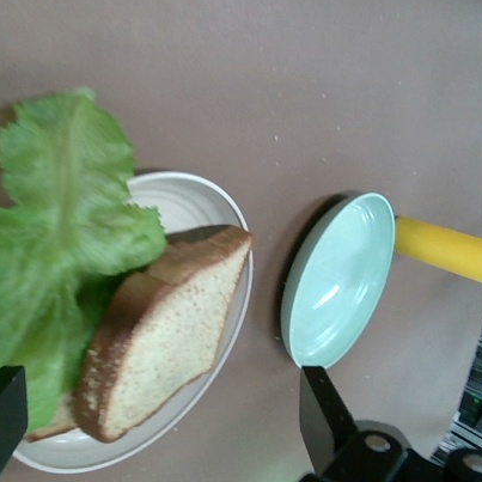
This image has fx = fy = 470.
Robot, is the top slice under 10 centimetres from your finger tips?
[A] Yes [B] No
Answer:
[A] Yes
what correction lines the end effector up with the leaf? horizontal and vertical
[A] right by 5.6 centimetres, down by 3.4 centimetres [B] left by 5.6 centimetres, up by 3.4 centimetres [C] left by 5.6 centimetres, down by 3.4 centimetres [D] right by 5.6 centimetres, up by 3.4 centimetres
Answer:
[B] left by 5.6 centimetres, up by 3.4 centimetres
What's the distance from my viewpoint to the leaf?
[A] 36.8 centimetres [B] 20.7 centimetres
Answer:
[B] 20.7 centimetres
